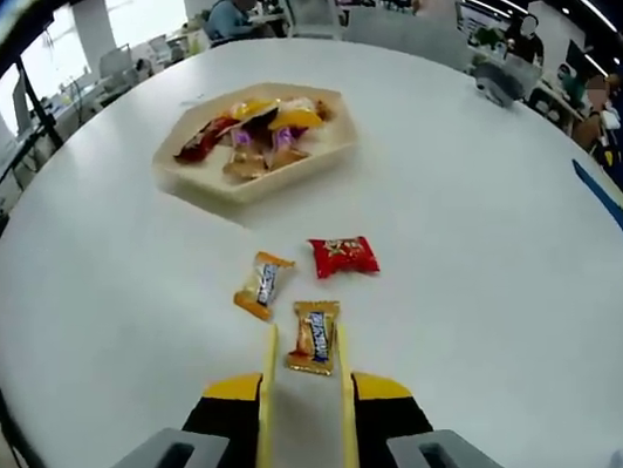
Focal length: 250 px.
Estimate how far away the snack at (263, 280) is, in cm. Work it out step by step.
True size ≈ 4.0 cm
Opposite edges: (249, 312), (275, 256)
Size in the image = √((275 - 249)² + (312 - 256)²) = 62 px
Distance = focal length · true size / size in the image = 250 · 4.0 / 62 = 16.1 cm
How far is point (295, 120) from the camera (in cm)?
20.9
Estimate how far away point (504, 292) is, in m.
0.15
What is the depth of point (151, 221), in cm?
19.5
